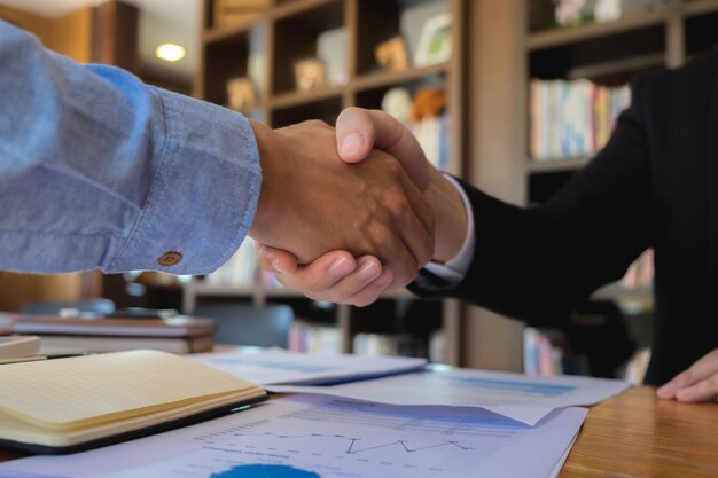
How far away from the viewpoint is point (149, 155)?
19.5 inches

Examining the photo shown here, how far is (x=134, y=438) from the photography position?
0.46 metres

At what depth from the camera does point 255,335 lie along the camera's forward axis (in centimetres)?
170

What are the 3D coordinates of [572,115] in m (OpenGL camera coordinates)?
(0.65, 0.38, -1.92)

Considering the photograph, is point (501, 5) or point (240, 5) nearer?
point (501, 5)

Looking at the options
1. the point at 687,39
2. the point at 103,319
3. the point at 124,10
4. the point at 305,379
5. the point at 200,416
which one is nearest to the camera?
the point at 200,416

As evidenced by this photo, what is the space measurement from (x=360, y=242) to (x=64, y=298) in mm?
3788

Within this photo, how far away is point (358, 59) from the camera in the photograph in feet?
7.87

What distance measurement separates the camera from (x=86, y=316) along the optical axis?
1.17 meters

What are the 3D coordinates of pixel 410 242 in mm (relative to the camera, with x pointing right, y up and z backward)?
(63, -4, -781)

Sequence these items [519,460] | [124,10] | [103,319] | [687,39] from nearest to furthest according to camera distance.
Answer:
[519,460]
[103,319]
[687,39]
[124,10]

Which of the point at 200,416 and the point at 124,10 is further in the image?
the point at 124,10

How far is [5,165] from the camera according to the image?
41cm

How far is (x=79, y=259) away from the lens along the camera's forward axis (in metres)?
0.50

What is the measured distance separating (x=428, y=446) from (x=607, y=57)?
75.4 inches

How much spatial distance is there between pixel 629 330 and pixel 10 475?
6.62 feet

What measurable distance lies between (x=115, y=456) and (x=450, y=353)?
1.74 meters

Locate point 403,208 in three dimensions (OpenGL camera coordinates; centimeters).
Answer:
(5, 4, -75)

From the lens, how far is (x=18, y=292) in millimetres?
3938

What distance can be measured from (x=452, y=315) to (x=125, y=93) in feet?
5.56

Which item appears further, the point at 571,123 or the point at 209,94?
the point at 209,94

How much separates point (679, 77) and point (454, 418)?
0.96 metres

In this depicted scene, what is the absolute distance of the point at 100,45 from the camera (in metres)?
3.83
